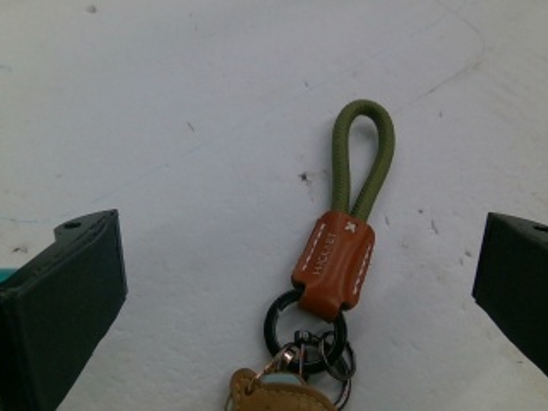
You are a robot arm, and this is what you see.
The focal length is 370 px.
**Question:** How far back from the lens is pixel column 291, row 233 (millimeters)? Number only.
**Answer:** 152

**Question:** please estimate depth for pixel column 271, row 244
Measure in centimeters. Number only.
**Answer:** 14.9

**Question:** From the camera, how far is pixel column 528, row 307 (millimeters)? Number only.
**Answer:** 82

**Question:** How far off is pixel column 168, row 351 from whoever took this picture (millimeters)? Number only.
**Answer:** 125

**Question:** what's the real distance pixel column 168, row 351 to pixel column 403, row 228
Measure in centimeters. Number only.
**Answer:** 10.5

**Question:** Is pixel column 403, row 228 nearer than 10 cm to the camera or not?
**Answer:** No

